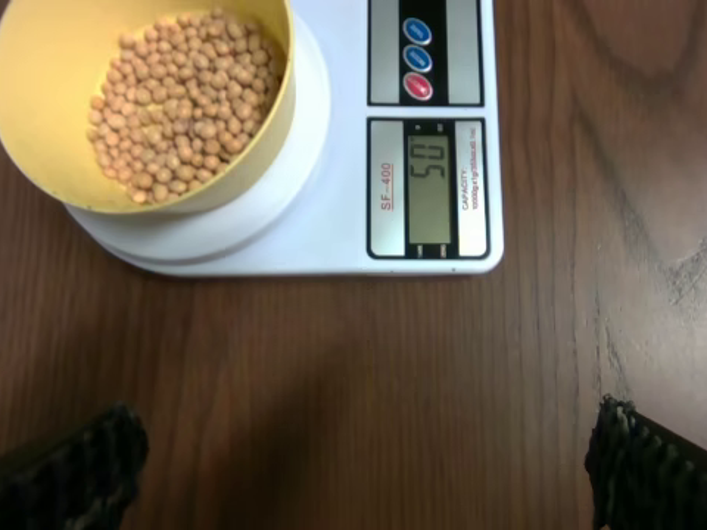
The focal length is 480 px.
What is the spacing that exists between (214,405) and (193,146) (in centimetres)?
11.8

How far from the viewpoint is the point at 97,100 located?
0.22 metres

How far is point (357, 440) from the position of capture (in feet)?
0.70

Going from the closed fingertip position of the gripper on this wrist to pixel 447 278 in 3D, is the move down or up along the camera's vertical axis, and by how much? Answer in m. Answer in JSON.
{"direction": "up", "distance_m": 0.027}

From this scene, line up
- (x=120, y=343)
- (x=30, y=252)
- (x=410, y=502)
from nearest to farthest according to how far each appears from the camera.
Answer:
(x=410, y=502)
(x=120, y=343)
(x=30, y=252)

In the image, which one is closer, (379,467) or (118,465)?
(118,465)

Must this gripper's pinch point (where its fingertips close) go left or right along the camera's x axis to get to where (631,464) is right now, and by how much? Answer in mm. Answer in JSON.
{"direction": "right", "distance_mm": 48}

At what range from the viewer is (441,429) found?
21.0 cm

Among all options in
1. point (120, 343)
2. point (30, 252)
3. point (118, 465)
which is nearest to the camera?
point (118, 465)

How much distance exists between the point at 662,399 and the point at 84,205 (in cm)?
24.1

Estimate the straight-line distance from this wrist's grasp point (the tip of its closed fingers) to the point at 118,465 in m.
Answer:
0.05

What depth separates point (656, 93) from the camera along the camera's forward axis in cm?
22.6

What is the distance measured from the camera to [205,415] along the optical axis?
22.6 cm

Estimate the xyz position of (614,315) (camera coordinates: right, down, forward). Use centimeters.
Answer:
(11.7, 2.3, 20.9)

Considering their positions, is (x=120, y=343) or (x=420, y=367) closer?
(x=420, y=367)

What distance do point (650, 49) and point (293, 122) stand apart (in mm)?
181

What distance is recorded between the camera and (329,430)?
216mm

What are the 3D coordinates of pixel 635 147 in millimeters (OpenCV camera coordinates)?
(135, -56, 222)

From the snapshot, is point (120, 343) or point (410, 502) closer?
point (410, 502)

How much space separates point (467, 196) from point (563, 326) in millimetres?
72

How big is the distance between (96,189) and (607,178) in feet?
0.74

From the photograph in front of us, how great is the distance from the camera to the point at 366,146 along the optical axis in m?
0.22

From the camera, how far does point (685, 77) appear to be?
22.5 centimetres

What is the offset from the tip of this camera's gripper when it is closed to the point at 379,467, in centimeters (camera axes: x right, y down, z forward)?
(0.9, 5.5, 11.5)

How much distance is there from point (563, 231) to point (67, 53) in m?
0.23

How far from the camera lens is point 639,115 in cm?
22.5

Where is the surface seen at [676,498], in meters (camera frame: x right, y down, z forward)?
(0.050, 0.036, 0.071)
